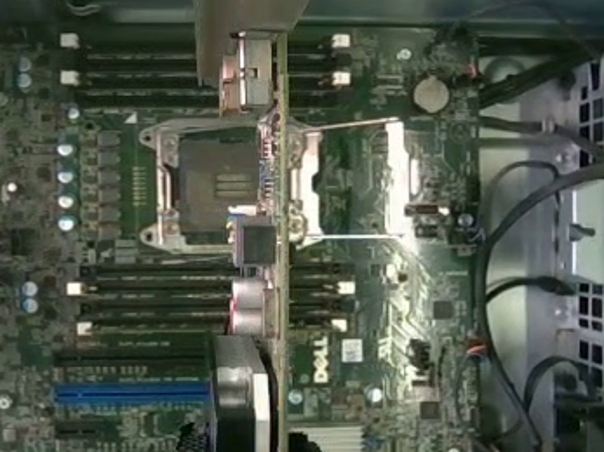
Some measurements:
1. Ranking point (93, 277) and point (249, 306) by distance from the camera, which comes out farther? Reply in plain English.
Ranking point (93, 277) and point (249, 306) by depth, the farther comes out as point (93, 277).
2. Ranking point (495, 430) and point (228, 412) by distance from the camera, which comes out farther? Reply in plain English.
Ranking point (495, 430) and point (228, 412) by depth, the farther comes out as point (495, 430).
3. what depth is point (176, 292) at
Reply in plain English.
From the viewpoint of this photo, point (176, 292) is 38.0 cm away.
